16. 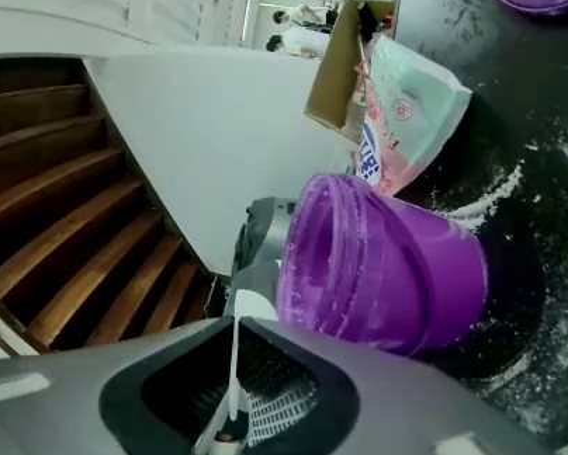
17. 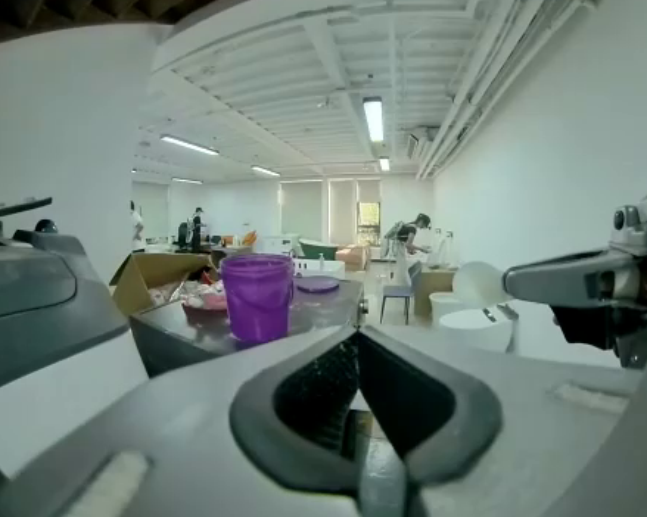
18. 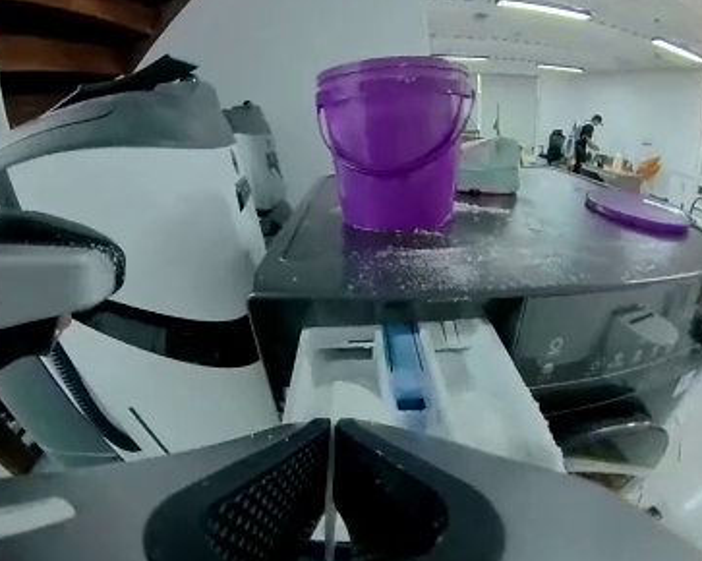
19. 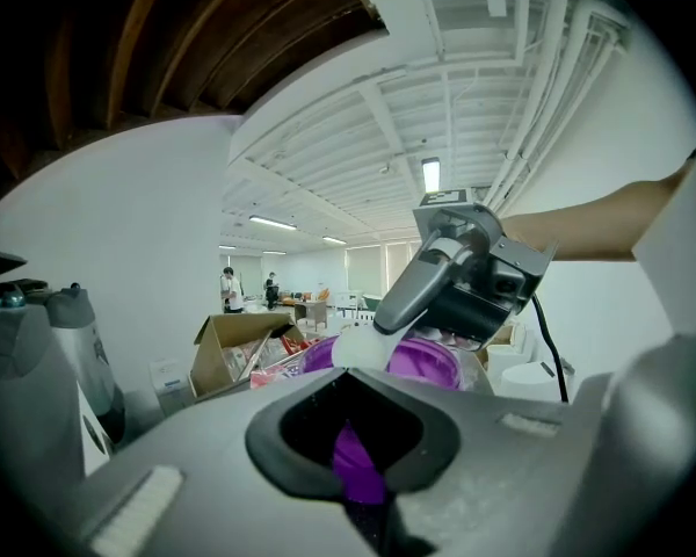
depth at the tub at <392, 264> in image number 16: 13 centimetres
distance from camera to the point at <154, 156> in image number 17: 390 centimetres
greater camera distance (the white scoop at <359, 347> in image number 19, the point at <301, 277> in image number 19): The point at <301, 277> in image number 19
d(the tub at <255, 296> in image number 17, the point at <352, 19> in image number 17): 191 centimetres
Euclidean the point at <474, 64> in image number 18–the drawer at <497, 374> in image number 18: 585 centimetres
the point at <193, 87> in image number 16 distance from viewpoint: 108 centimetres
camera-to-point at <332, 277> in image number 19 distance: 475 centimetres
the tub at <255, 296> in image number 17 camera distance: 44 centimetres
